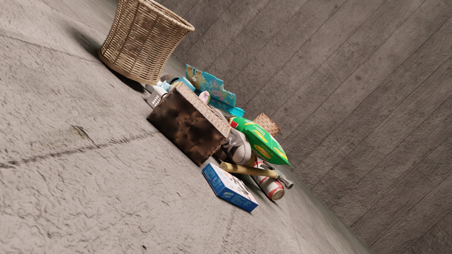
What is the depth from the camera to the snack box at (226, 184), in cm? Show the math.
Opposite edges: (201, 171), (258, 205)
Real span across the view ≈ 16.1 cm
Span in the image = √((258 − 201)² + (205 − 171)²) = 66 px
Focal length ≈ 320 px
Distance from the camera = focal length × real span ÷ span in the image = 320 × 16.1 ÷ 66 = 78.1 cm
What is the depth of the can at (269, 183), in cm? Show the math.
Opposite edges: (254, 163), (281, 197)
Real span across the view ≈ 16.6 cm
Span in the image = √((281 − 254)² + (197 − 163)²) = 43 px
Distance from the camera = focal length × real span ÷ span in the image = 320 × 16.6 ÷ 43 = 123.5 cm
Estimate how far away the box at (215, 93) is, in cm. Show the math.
Opposite edges: (188, 64), (241, 117)
Real span across the view ≈ 26.7 cm
Span in the image = √((241 − 188)² + (117 − 64)²) = 75 px
Distance from the camera = focal length × real span ÷ span in the image = 320 × 26.7 ÷ 75 = 113.9 cm
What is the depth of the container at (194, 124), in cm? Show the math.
Opposite edges: (162, 98), (219, 149)
Real span across the view ≈ 19.5 cm
Span in the image = √((219 − 162)² + (149 − 98)²) = 76 px
Distance from the camera = focal length × real span ÷ span in the image = 320 × 19.5 ÷ 76 = 82.1 cm
